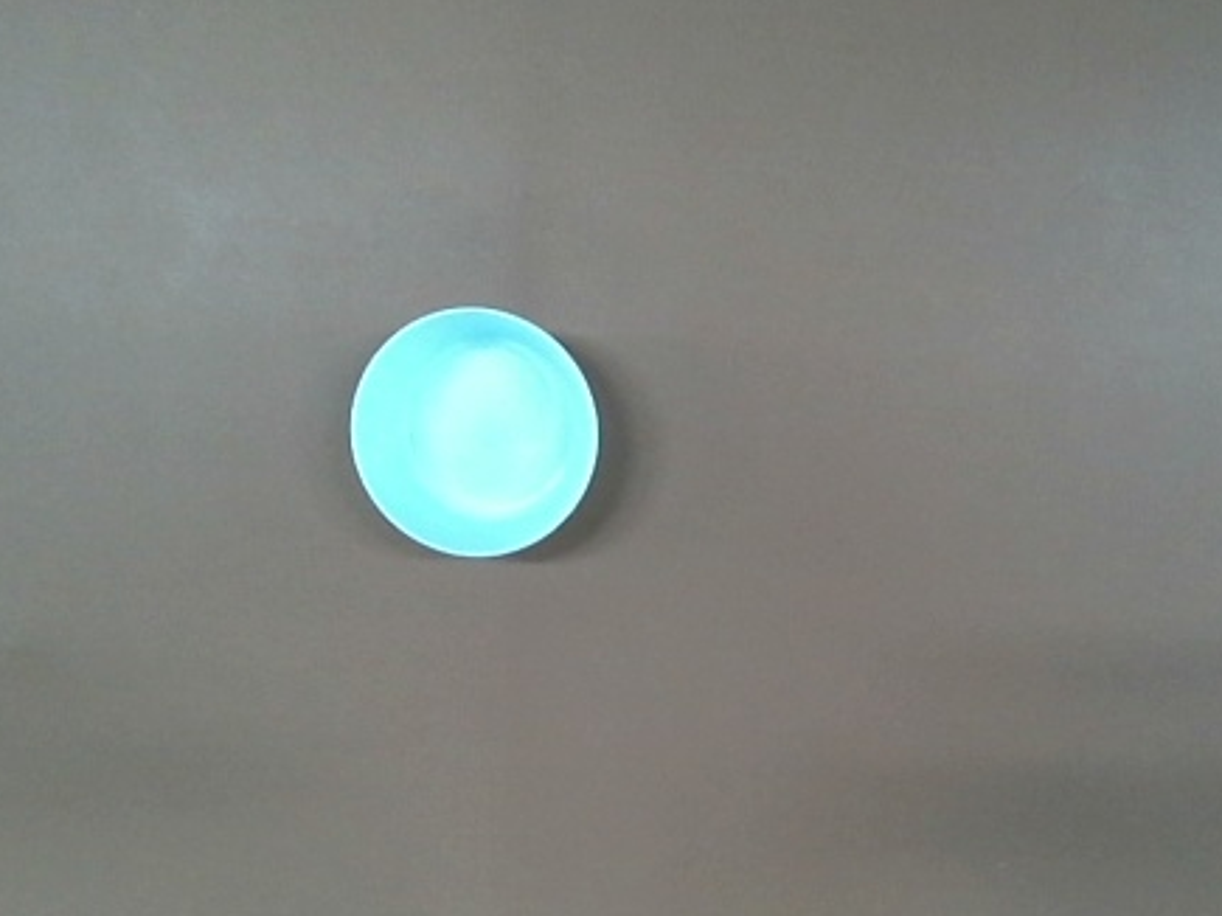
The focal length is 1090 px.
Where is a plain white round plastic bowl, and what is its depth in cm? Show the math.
Pixel: (470, 414)
Edge pixels: (474, 307), (474, 554)
Span in the image = 554 - 307 = 247 px
True span: about 12.3 cm
Distance from the camera = focal length * true span / span in the image = 1090 * 12.3 / 247 = 54.3 cm
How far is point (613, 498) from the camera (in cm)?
57.2
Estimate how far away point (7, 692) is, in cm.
59.9
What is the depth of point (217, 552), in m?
0.58
